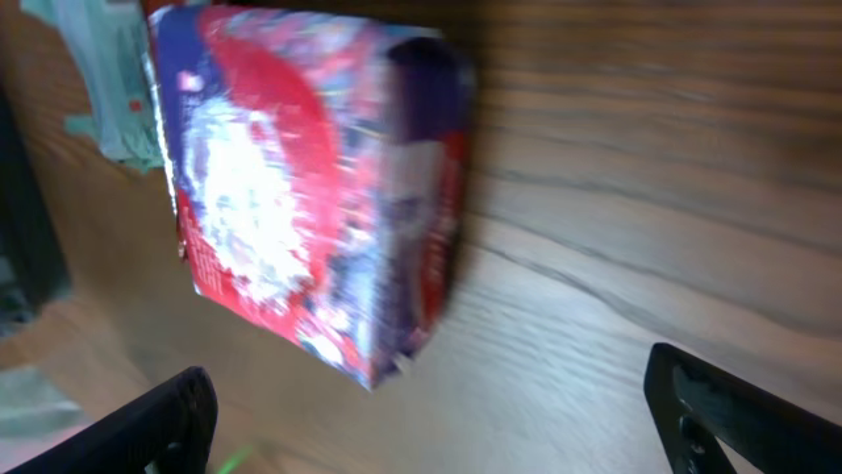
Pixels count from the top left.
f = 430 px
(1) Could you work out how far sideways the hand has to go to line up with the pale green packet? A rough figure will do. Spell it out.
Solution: left six inches
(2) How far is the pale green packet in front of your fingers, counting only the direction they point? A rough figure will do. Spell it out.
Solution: six inches
